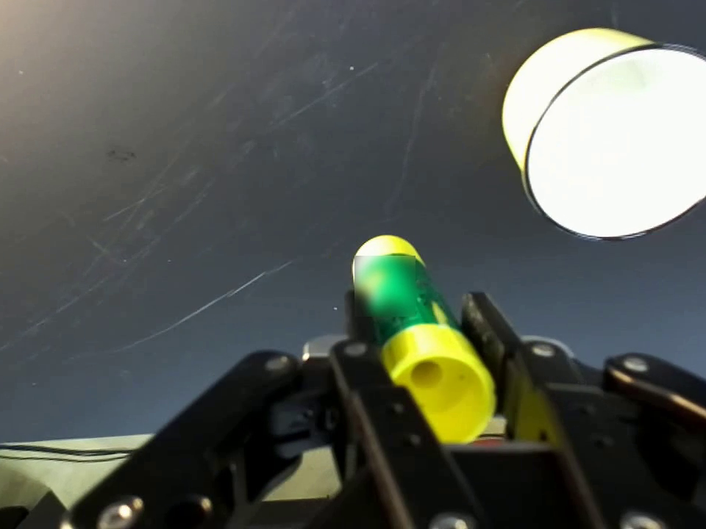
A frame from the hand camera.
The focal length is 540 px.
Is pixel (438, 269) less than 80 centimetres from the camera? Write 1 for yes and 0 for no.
1
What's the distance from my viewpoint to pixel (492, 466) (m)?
0.094 metres
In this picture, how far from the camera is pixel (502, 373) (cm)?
13.8 centimetres
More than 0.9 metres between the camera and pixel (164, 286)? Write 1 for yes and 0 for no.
0
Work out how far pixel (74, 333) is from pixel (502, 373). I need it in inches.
16.6 inches
